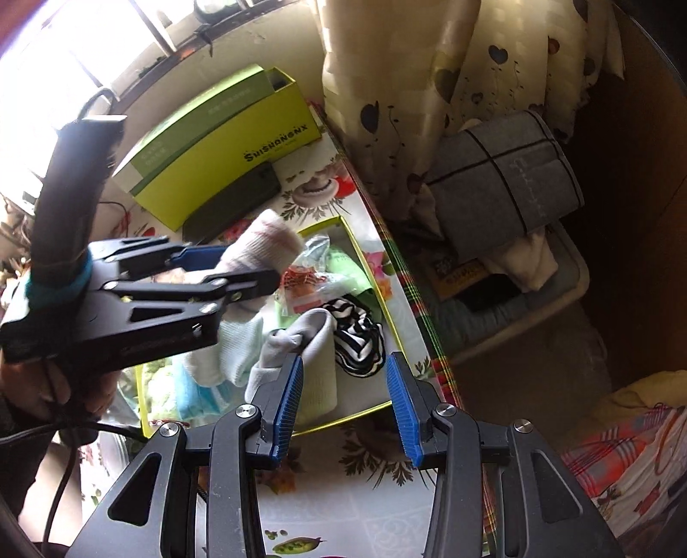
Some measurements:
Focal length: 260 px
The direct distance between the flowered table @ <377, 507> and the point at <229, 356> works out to 16.8 cm.
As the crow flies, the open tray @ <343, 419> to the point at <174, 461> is 11.8 cm.
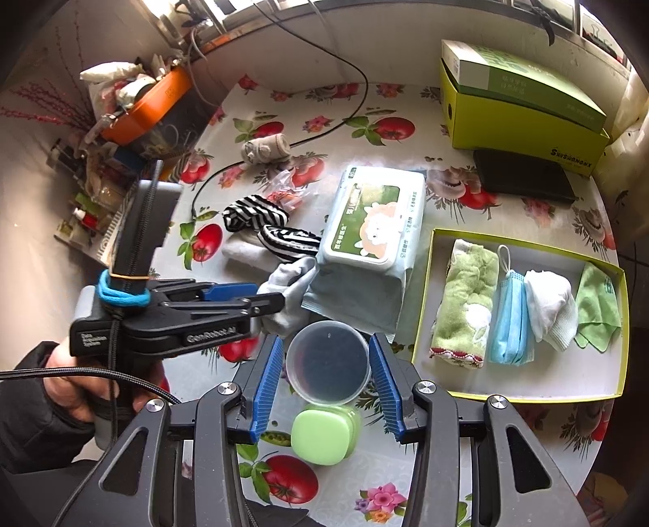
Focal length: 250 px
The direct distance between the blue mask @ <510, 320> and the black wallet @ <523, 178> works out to 21.1 cm.
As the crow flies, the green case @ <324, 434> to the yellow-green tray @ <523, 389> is 19.7 cm.
